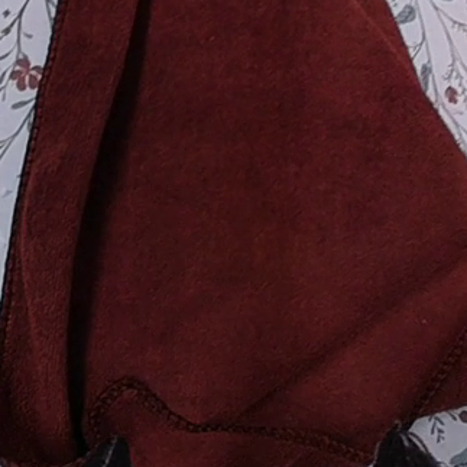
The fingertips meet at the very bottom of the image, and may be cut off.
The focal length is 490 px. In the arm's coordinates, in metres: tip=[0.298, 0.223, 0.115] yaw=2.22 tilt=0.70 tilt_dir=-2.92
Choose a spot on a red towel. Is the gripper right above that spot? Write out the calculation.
Red towel: pixel (256, 275)
Where the gripper would land: (171, 383)
Offset right in the picture ≈ 0.037 m
Offset up in the picture ≈ 0.044 m
Picture right, in the arm's axes = (cos(yaw), sin(yaw)) = (cos(2.22), sin(2.22)) = (-0.605, 0.797)
Picture up, in the arm's axes = (-sin(yaw), cos(yaw)) = (-0.797, -0.605)
Move = offset right × picture right + offset up × picture up = 0.037 × (-0.605, 0.797) + 0.044 × (-0.797, -0.605) = (-0.057, 0.003) m
New position = tip + move = (0.298, 0.223) + (-0.057, 0.003) = (0.241, 0.226) m
Distance to move = √((-0.057)² + 0.003²) = 0.057 m
Lined up (within 0.02 m)? 0.057 ≥ 0.02, so no
